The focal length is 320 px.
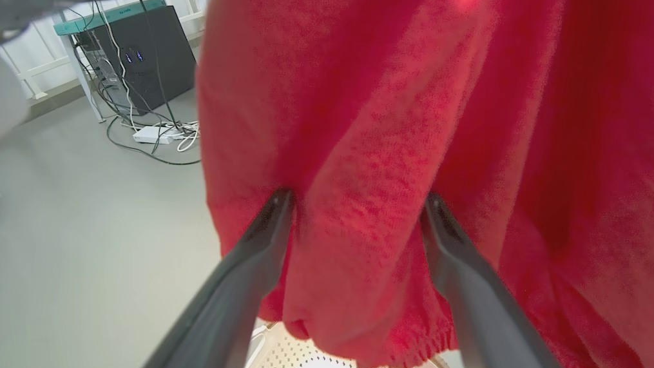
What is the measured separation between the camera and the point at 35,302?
82.1 cm

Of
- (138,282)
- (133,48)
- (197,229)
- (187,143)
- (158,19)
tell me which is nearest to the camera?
(138,282)

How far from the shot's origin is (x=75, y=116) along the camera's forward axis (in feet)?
6.478

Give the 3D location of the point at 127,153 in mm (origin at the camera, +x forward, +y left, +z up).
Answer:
(1411, 853, 130)

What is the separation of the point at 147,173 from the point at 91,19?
0.777m

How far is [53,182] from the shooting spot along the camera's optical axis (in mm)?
1336

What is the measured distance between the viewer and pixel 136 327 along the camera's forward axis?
70.2 centimetres

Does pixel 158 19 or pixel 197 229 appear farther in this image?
pixel 158 19

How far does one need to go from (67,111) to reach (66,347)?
6.291 ft

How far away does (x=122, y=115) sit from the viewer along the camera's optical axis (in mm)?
1728

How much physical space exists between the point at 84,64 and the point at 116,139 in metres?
0.422

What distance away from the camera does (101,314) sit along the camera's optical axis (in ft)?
2.456

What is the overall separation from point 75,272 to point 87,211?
0.999 feet

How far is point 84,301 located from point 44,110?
191.8 centimetres

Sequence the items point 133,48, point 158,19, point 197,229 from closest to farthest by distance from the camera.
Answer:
point 197,229, point 133,48, point 158,19

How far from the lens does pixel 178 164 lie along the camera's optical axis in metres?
1.249

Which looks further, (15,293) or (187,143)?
(187,143)

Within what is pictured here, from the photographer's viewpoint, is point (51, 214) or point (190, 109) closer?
point (51, 214)

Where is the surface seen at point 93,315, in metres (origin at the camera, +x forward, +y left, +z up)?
(0.753, 0.537, -0.303)

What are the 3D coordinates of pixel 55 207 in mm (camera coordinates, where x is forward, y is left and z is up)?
(1177, 967, -83)

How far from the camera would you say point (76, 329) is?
73.0 centimetres

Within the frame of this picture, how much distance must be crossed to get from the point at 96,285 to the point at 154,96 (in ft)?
4.127

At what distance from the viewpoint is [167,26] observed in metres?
1.869
